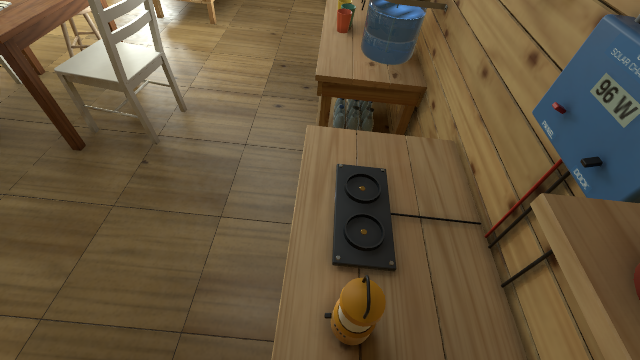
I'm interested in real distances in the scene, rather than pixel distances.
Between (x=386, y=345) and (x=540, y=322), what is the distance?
302 mm

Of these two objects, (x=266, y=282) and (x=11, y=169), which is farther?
(x=11, y=169)

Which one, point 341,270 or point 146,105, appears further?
point 146,105

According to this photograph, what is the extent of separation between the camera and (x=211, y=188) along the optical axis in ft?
5.933

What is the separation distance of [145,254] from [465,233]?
1470 mm

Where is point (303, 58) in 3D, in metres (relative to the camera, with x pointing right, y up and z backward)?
(-0.161, 1.183, -2.918)

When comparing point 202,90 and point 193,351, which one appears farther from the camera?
point 202,90

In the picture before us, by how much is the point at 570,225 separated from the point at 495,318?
42.5 cm

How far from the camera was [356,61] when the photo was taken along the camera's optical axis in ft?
4.783

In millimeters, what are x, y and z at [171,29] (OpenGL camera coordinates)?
(-1528, 1548, -3084)

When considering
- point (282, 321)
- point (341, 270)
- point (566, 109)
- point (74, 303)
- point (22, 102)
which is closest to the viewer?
point (566, 109)

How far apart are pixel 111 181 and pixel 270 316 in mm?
1256

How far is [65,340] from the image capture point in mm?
1241

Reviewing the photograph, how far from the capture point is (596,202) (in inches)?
13.79

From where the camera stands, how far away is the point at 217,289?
142.5cm

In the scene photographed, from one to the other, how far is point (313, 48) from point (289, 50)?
253 mm

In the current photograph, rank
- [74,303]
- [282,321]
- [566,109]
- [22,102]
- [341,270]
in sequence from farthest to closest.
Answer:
1. [22,102]
2. [74,303]
3. [341,270]
4. [282,321]
5. [566,109]

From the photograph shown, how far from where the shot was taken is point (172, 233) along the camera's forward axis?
159.5 cm

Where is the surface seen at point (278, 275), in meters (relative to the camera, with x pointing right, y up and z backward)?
(-0.207, -0.476, -1.493)

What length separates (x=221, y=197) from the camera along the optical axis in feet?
5.812

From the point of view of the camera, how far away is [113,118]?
2140 millimetres

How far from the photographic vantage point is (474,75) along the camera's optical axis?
3.105 feet

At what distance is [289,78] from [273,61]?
1.058 ft
